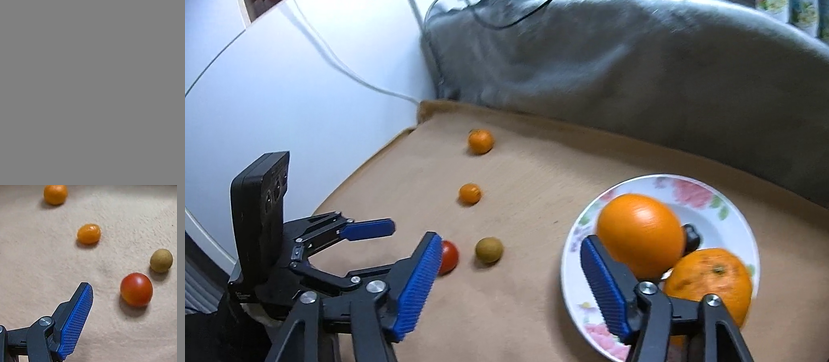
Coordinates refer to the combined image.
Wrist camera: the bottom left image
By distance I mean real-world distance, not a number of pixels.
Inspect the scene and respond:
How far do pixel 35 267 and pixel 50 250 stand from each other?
2.8 centimetres

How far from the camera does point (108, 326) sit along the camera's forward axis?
0.535ft

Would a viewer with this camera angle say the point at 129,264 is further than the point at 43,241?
No

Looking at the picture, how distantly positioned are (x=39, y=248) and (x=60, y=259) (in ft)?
0.107

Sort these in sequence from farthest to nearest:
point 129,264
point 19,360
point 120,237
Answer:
point 120,237 > point 129,264 > point 19,360

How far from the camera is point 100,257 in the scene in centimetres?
20.6

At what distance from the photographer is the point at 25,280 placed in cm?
19.4

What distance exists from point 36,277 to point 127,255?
108 mm

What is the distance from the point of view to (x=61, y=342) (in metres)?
0.079

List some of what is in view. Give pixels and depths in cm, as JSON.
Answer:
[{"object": "round red tomato", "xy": [136, 289], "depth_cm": 15.4}, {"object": "tan fleece blanket", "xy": [0, 266], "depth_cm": 20.5}]

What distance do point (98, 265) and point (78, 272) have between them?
0.025 meters

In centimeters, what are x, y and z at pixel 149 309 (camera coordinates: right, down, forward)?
(5.8, 3.7, 16.8)

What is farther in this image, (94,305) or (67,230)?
(67,230)

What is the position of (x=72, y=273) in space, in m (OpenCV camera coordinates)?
(-0.018, 0.000, 0.197)

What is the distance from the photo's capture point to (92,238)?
210 mm

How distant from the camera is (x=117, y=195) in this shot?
261 mm

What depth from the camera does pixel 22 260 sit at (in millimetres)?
209

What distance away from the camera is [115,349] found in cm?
15.0
